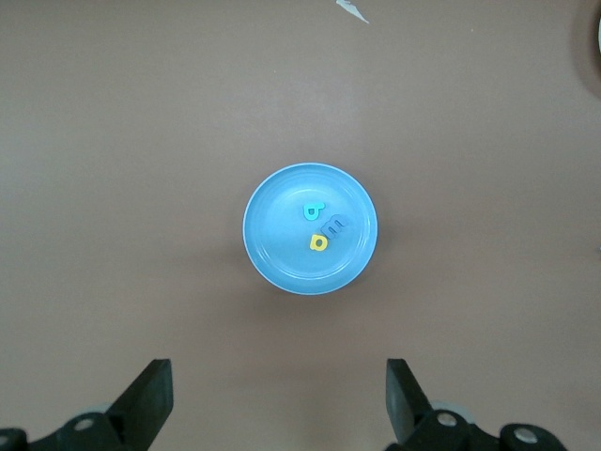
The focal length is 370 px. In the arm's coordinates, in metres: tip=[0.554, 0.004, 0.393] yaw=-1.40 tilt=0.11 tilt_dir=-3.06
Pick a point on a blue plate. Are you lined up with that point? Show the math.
Blue plate: at (310, 227)
Spot straight below the gripper: (299, 218)
Error right in the image ~ 0.017 m
Error up in the image ~ -0.014 m
Image right, in the arm's axes = (cos(yaw), sin(yaw)) = (cos(-1.40), sin(-1.40)) = (0.170, -0.985)
Image up, in the arm's axes = (-sin(yaw), cos(yaw)) = (0.985, 0.170)
Move = error right * image right + error up * image up = 0.017 * (0.170, -0.985) + (-0.014) * (0.985, 0.170) = (-0.011, -0.019) m
Goal = tip + move = (0.554, 0.004) + (-0.011, -0.019) = (0.543, -0.015) m
Length of the move = sqrt((-0.011)**2 + (-0.019)**2) = 0.022 m
Lined up (within 0.02 m)? 0.022 >= 0.02, so no
